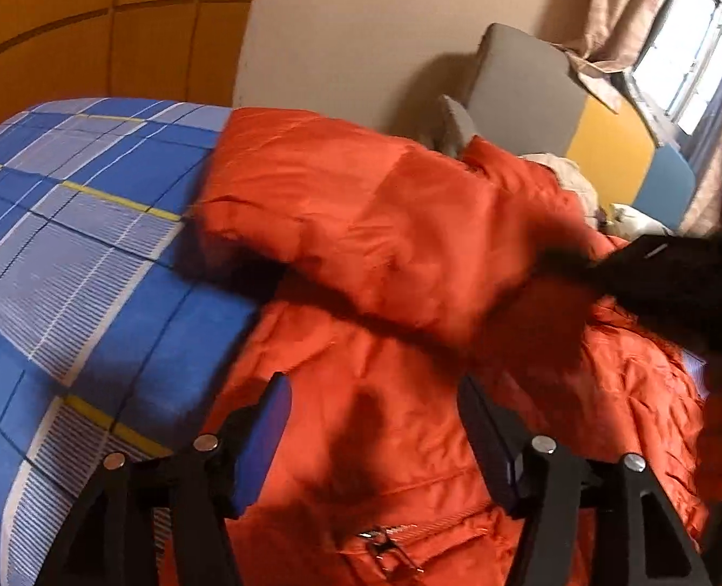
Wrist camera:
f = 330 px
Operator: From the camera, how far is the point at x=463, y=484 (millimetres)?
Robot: approximately 130 millimetres
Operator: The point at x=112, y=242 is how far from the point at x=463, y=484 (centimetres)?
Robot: approximately 26.9 centimetres
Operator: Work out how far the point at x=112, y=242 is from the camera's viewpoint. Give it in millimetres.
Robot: approximately 193 millimetres
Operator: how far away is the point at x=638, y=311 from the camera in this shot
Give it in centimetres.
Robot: approximately 11.6 centimetres
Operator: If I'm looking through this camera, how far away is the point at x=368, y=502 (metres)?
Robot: approximately 0.118 metres
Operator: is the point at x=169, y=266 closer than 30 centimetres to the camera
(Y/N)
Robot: Y
